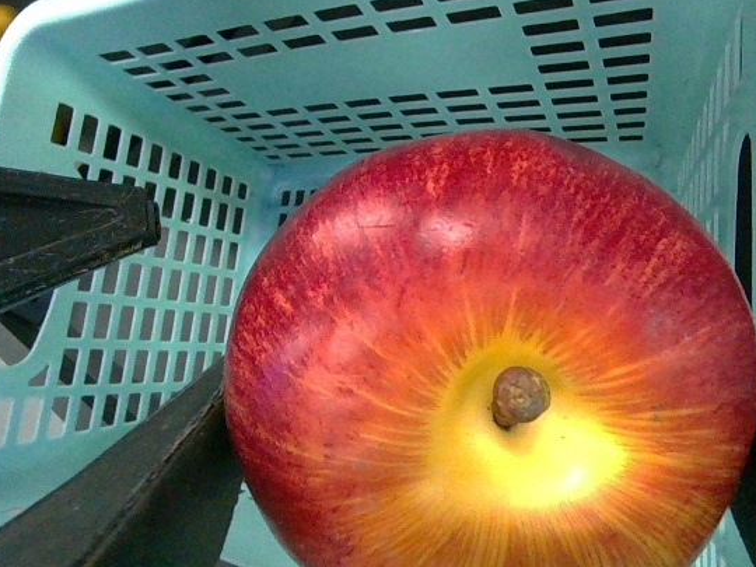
In the wrist-mounted camera's frame, is an up or a down shift needed to point at the apple? -> up
Give the depth of the apple relative to the camera. [millimeters] A rough figure will do. Digits only. -> 66
